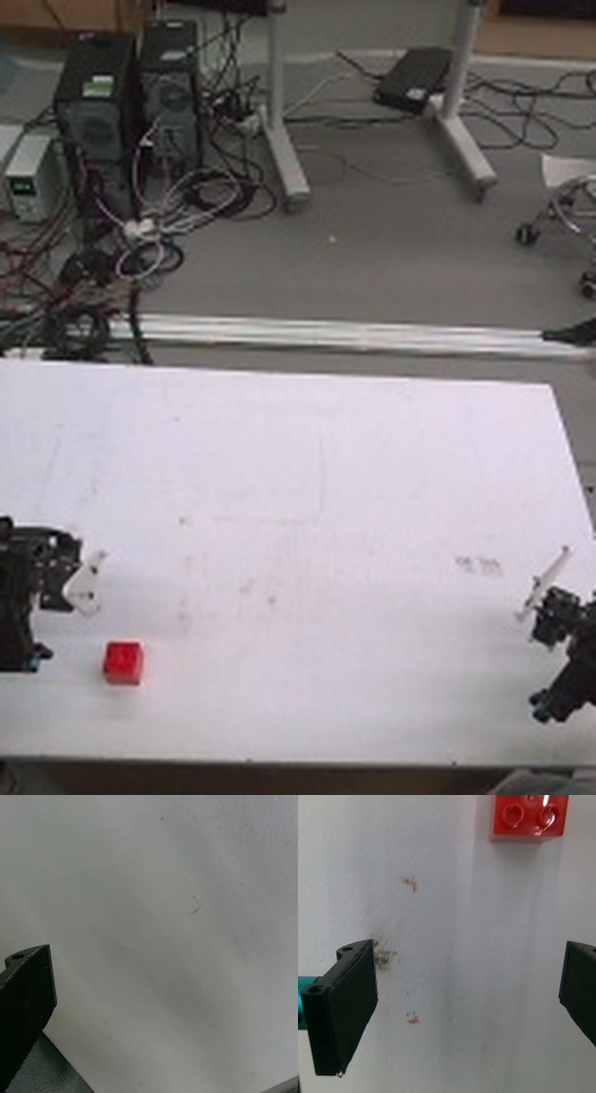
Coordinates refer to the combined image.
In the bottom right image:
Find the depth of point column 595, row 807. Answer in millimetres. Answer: 153
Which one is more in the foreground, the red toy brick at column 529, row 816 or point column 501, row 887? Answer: red toy brick at column 529, row 816
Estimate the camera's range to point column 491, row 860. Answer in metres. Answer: 0.165
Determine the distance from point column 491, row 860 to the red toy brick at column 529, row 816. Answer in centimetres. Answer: 4.5
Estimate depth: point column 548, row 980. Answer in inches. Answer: 7.2
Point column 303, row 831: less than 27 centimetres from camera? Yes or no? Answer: Yes
